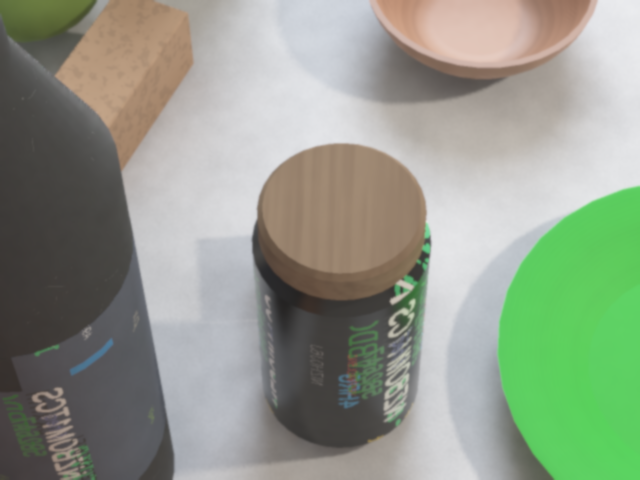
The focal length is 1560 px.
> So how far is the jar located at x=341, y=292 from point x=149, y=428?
8.7 centimeters
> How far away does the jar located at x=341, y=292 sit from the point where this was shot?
50.6 centimeters
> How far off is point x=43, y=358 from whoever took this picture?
45.6 centimeters
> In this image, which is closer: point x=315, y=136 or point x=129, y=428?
point x=129, y=428
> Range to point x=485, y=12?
72.0 centimeters
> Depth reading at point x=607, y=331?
62.4 centimeters
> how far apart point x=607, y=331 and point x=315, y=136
15.6 centimeters
